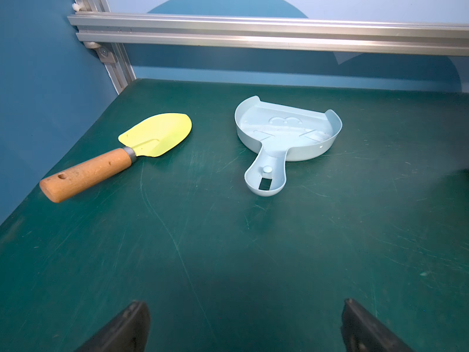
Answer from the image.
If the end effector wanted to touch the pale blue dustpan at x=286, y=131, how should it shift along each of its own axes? Right: 5.8 cm / up: 2.1 cm / forward: 22.1 cm
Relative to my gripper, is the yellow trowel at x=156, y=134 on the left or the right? Left
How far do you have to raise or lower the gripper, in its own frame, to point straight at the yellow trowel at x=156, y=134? Up: 2.0 cm
